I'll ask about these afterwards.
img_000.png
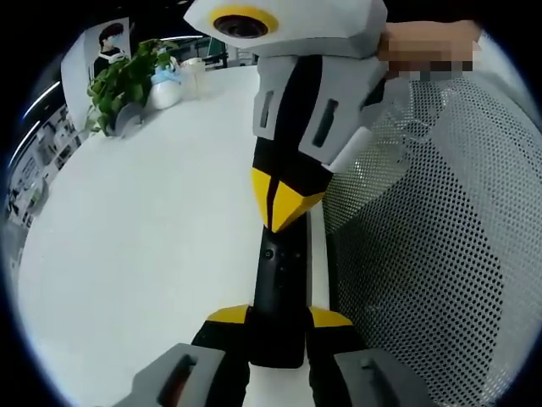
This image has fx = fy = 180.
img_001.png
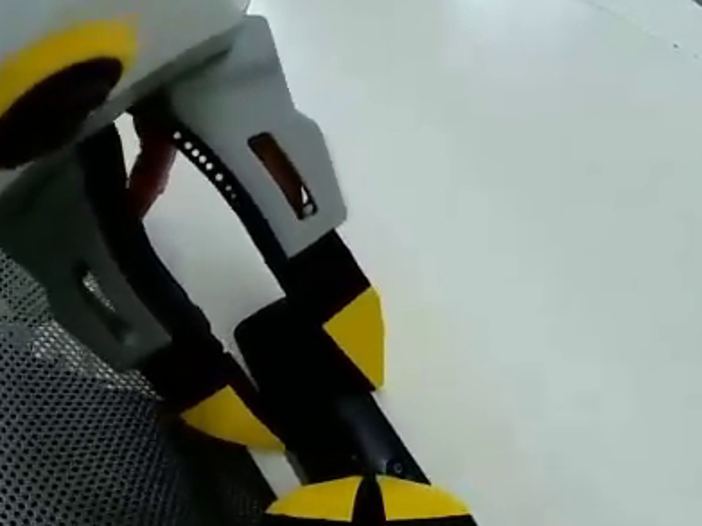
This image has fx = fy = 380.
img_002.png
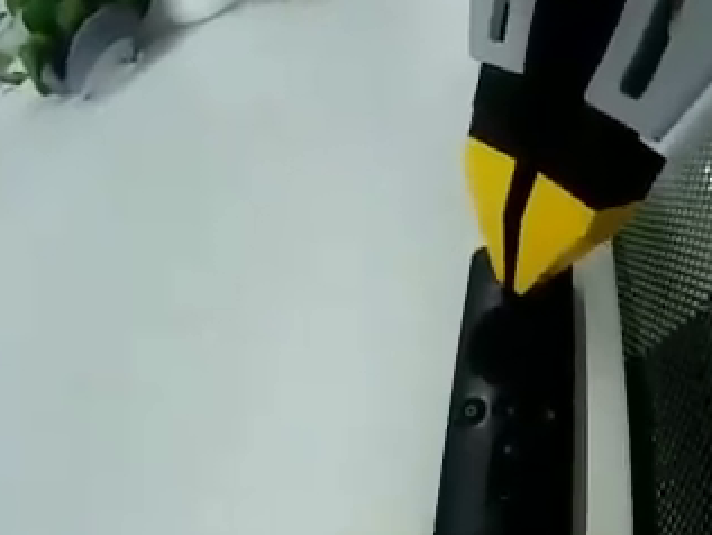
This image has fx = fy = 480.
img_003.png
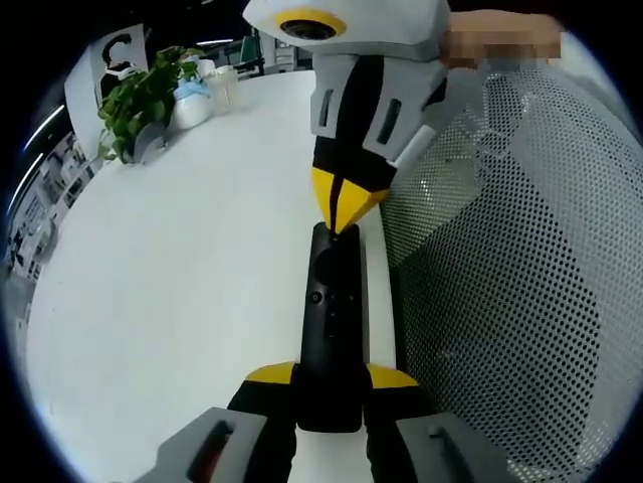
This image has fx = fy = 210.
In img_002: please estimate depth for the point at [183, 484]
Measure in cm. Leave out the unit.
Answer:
15.4
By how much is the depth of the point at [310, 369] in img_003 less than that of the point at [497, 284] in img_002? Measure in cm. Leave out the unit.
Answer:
5.7
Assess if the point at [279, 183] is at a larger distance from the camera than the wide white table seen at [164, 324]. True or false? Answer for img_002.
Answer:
True
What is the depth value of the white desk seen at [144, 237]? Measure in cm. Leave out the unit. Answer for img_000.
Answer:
15.6
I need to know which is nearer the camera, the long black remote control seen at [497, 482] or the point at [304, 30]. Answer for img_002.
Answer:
long black remote control seen at [497, 482]
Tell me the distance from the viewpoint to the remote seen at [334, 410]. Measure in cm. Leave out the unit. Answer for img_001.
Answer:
13.7
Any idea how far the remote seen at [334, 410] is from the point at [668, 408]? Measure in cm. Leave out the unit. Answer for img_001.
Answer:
15.9
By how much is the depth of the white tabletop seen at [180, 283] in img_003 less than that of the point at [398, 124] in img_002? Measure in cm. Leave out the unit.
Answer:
10.2
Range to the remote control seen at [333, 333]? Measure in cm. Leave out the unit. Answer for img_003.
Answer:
13.0
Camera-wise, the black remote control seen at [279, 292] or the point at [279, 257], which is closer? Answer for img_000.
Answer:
black remote control seen at [279, 292]
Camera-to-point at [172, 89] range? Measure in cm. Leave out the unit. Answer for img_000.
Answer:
38.0
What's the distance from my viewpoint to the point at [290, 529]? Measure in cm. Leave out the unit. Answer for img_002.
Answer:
13.6
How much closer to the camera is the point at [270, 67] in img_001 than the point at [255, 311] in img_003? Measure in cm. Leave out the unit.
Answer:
6.2
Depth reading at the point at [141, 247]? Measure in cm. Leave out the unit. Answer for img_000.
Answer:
15.0
